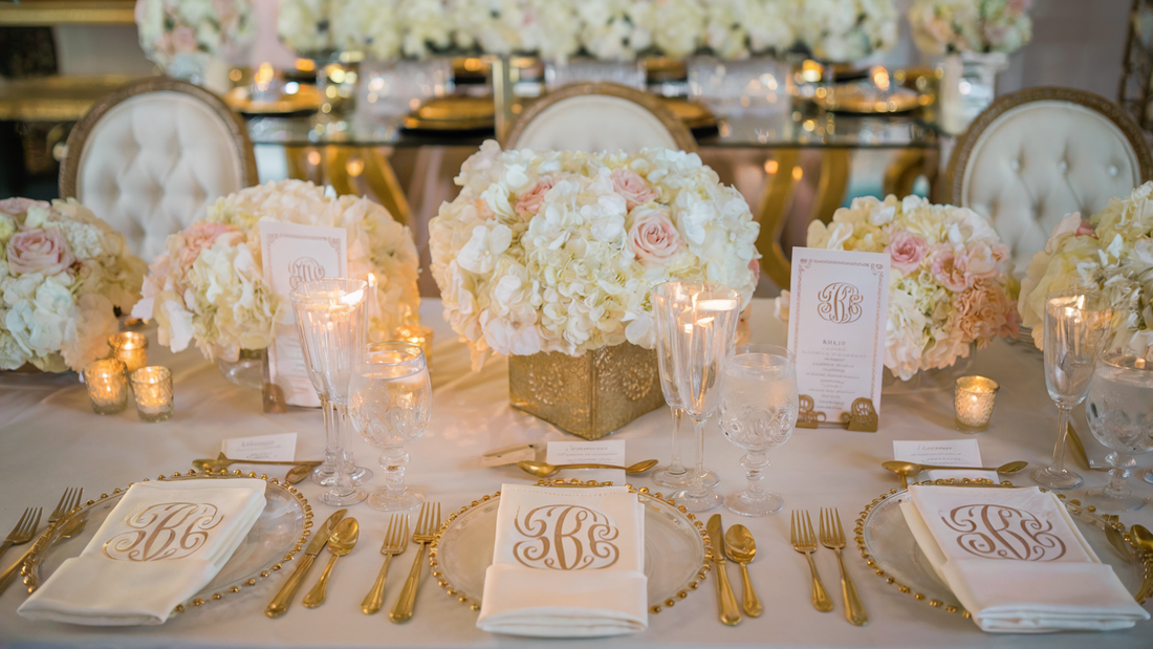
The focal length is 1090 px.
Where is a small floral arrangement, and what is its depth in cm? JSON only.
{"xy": [581, 246], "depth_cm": 138.0}
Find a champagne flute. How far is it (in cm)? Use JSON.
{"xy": [1071, 367], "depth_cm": 133.0}
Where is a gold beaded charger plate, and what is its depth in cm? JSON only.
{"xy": [231, 578], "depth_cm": 117.6}
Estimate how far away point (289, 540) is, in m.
1.248
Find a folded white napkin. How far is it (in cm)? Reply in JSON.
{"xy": [151, 553], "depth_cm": 117.8}
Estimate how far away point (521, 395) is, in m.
1.607
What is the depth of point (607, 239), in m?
1.380
